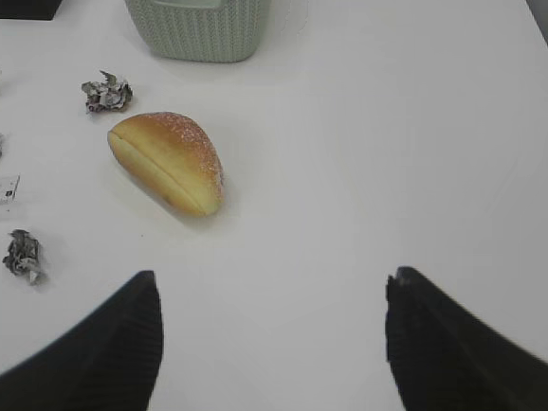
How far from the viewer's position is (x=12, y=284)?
36.2 centimetres

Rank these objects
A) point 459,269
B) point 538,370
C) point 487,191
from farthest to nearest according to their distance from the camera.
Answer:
1. point 487,191
2. point 459,269
3. point 538,370

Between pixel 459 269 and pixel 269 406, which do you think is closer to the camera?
pixel 269 406

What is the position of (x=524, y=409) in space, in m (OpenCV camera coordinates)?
(0.034, 0.027, 0.064)

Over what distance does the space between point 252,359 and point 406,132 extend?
26.3 cm

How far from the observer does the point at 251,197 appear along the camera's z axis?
1.347 ft

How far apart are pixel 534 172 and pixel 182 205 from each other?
31.9 centimetres

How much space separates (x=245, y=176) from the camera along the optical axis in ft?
1.389

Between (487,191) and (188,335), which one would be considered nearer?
(188,335)

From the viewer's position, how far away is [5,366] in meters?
0.328

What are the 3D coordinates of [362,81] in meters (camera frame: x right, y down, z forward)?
(0.096, -0.134, 0.498)

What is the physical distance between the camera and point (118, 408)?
0.296 feet

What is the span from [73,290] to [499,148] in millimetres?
396

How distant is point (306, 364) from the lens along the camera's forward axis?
0.331 m

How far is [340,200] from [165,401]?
8.22 inches

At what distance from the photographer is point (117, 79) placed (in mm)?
493

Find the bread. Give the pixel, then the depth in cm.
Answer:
(168, 161), 36.1 cm

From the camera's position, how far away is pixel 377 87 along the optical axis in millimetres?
493
